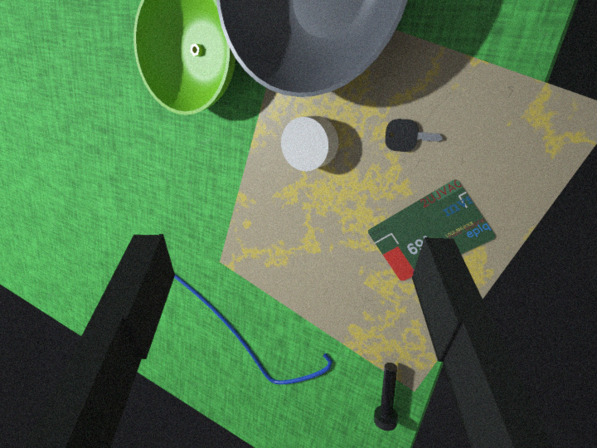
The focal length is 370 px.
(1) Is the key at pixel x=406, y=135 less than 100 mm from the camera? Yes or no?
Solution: no
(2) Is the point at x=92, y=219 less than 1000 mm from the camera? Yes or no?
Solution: yes
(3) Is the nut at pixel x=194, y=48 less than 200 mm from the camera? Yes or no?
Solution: no
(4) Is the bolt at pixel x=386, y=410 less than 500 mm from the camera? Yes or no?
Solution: yes
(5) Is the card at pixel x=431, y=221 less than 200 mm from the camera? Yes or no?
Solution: no
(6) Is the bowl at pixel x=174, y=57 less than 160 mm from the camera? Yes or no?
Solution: no
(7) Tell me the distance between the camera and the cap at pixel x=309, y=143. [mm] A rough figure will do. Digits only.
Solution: 305
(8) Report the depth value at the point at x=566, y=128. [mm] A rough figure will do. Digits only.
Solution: 239
